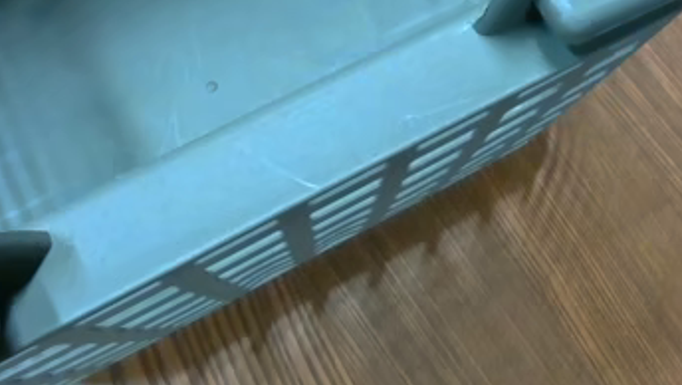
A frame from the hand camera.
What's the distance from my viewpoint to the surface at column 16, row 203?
0.358 m
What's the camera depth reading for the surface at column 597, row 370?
0.352 m
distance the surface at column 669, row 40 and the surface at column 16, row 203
0.409 m
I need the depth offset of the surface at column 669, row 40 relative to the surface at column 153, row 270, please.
0.319 m
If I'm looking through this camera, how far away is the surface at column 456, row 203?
0.383 m
